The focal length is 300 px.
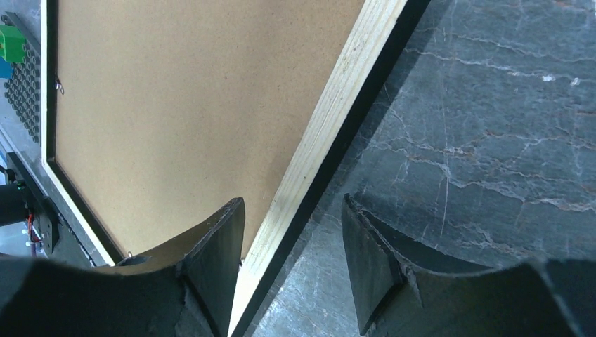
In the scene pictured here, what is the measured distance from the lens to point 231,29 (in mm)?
164

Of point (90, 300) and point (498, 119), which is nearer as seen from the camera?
point (90, 300)

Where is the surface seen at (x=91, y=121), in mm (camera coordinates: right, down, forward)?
(-196, -46, 288)

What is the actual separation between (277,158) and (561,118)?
0.116 meters

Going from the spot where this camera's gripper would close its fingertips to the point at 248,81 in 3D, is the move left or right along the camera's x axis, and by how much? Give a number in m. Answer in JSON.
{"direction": "left", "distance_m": 0.024}

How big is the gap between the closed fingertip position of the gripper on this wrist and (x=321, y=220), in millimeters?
24

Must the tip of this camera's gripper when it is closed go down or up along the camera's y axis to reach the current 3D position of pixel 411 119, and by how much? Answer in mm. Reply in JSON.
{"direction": "up", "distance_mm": 38}

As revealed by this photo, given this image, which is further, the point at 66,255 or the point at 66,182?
the point at 66,255

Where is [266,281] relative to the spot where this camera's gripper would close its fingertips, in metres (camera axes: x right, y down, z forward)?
(-0.017, 0.052, 0.035)

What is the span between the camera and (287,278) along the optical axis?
7.37 inches

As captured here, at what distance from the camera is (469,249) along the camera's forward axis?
0.124 m

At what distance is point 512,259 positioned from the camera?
115 mm

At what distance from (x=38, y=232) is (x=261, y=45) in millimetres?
538

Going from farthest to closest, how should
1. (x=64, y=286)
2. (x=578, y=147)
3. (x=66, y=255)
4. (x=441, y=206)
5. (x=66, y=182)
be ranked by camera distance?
(x=66, y=255) → (x=66, y=182) → (x=441, y=206) → (x=578, y=147) → (x=64, y=286)

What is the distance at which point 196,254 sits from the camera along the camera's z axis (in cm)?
7.9

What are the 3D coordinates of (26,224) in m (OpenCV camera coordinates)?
(-0.446, 0.090, 0.497)

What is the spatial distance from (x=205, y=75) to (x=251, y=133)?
4.9cm

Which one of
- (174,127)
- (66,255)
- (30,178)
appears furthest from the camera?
(30,178)

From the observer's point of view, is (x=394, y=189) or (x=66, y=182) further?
(x=66, y=182)

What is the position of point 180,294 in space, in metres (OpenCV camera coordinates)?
(-0.026, 0.028, 0.066)

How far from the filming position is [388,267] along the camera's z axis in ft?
0.247

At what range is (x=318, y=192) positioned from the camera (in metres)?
0.155

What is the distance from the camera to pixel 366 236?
0.318ft

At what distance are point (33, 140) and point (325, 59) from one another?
47.2 centimetres

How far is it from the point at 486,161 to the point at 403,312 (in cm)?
7.8

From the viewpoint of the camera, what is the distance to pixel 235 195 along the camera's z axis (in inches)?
7.35

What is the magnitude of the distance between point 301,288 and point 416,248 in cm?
11.4
